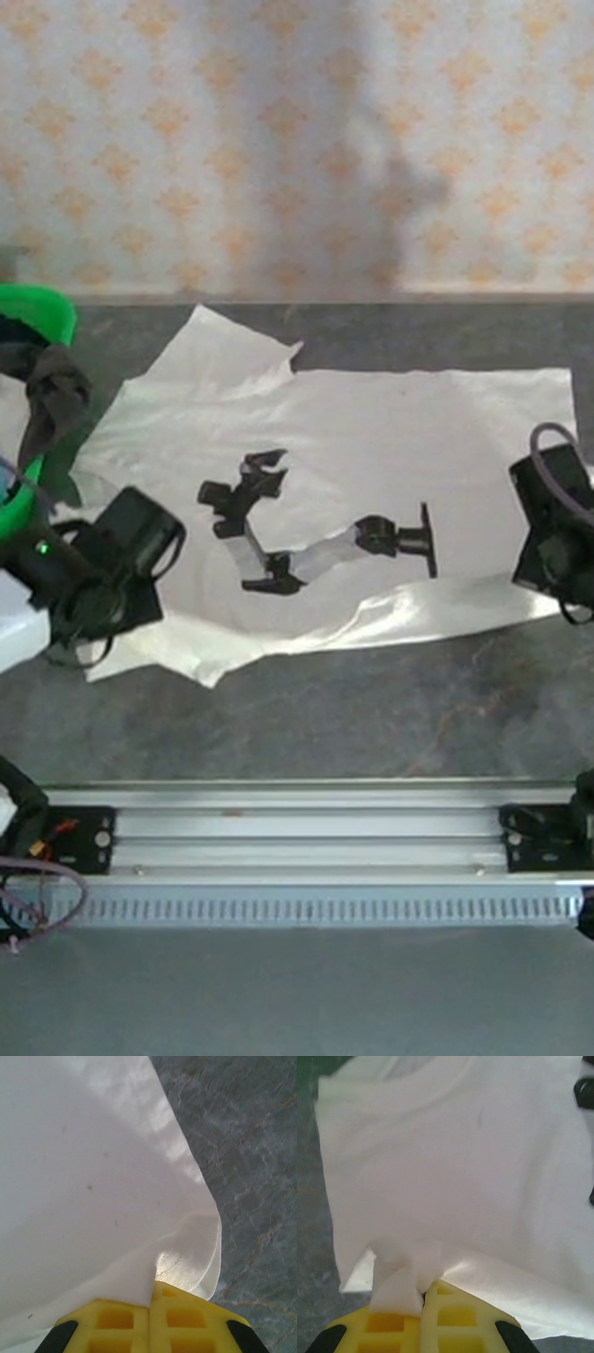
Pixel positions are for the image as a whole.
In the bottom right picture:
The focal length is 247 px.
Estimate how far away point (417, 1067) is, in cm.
19.5
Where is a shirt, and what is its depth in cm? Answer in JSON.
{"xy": [471, 1165], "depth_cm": 19.9}
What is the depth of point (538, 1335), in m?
0.197
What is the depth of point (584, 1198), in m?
0.200
